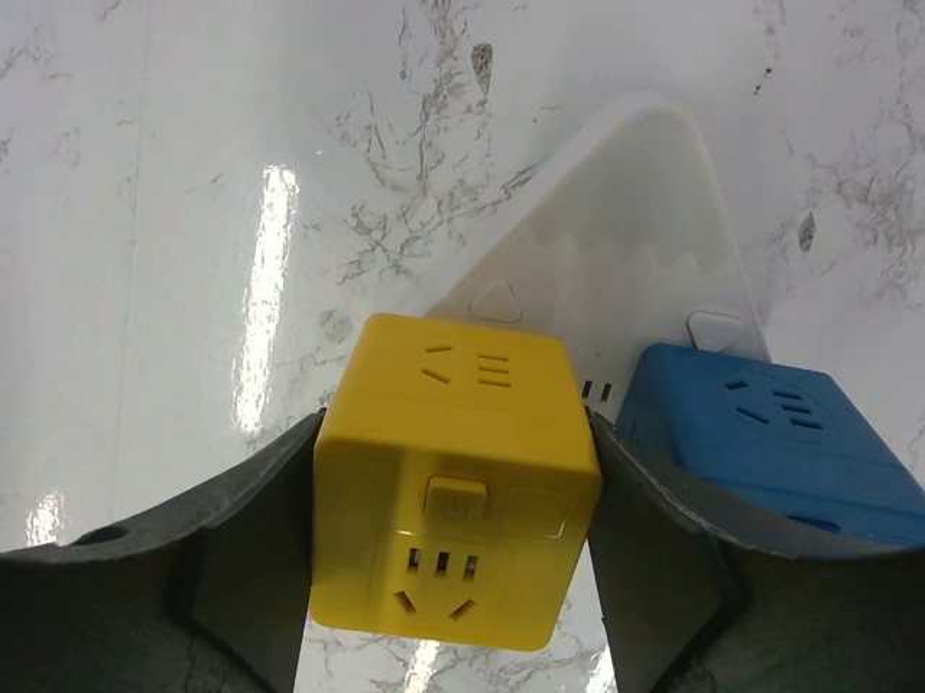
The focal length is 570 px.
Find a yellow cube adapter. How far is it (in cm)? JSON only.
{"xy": [457, 475], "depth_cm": 11.5}
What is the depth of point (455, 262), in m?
0.207
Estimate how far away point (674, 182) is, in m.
0.196
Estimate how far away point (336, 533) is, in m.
0.120
